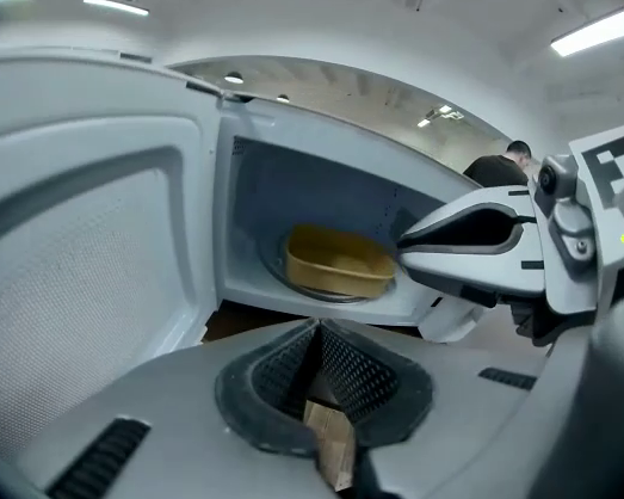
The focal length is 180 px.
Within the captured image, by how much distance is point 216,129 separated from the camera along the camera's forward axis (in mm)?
104

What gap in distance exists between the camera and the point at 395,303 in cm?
27.2

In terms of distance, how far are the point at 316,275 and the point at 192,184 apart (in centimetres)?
17.0

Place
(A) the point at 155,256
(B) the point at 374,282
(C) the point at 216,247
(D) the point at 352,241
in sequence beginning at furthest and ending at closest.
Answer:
(D) the point at 352,241, (B) the point at 374,282, (C) the point at 216,247, (A) the point at 155,256

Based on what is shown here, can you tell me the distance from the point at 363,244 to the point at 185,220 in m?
0.27

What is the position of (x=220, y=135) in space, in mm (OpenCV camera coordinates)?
(-75, -90, 120)

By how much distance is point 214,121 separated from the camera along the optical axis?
0.321ft

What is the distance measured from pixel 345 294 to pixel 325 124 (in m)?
0.21

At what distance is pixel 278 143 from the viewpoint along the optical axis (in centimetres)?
12.5

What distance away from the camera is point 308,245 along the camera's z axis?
321mm

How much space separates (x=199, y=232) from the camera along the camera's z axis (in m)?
0.14

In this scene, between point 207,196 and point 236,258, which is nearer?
point 207,196

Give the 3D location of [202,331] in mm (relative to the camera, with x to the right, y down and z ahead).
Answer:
(-128, 98, 187)

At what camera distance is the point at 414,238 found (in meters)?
0.13

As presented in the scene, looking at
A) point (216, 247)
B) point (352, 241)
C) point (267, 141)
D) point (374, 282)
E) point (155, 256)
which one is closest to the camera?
point (155, 256)

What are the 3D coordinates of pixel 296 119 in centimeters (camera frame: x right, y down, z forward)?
(-1.2, -9.7, 11.5)

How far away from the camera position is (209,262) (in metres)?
0.17

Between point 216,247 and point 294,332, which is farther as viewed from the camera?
point 216,247

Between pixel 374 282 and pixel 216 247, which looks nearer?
pixel 216 247

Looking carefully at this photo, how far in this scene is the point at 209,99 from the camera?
3.26 inches

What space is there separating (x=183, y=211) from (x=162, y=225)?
1.7 centimetres

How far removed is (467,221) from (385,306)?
18.8 cm

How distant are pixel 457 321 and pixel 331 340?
0.799 ft
